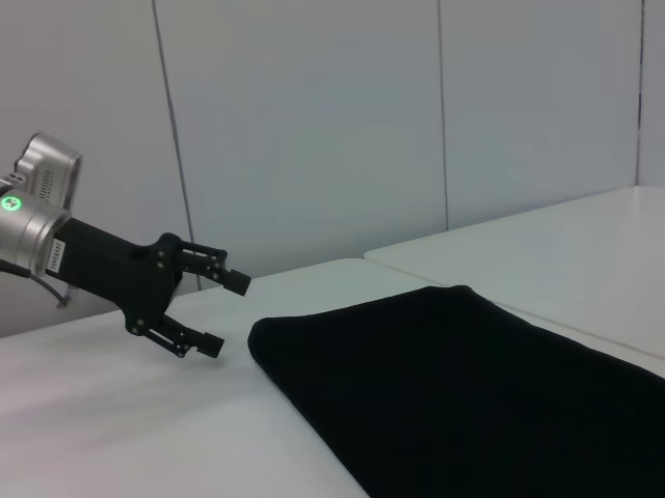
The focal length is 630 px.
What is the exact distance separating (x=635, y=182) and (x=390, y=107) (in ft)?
1.701

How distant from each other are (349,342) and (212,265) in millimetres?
139

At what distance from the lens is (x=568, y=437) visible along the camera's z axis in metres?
0.387

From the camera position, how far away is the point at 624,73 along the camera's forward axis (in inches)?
42.13

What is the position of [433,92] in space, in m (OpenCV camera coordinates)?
(0.139, -0.233, 0.927)

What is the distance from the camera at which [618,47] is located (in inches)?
41.40

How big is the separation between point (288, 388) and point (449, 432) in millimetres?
131

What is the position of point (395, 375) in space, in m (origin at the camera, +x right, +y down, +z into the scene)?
(0.044, 0.096, 0.487)

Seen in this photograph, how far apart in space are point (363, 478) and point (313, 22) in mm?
633

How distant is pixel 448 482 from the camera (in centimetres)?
35.3

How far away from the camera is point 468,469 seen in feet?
1.192

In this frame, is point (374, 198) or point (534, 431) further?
point (374, 198)

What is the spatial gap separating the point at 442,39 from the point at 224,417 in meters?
0.666

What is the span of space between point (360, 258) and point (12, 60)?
1.532ft

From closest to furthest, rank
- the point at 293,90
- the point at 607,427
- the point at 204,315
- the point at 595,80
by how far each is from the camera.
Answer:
the point at 607,427 < the point at 204,315 < the point at 293,90 < the point at 595,80

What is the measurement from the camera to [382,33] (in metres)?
0.872

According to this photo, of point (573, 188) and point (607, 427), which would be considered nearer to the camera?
point (607, 427)

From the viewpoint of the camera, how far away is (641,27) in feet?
3.485

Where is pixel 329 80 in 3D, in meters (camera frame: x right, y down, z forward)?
(-0.012, -0.231, 0.853)

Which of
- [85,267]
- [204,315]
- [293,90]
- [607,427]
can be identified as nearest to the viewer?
[607,427]

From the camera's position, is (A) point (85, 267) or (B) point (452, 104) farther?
(B) point (452, 104)

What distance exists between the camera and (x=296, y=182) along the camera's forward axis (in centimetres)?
86.4

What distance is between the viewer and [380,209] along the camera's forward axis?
36.65 inches
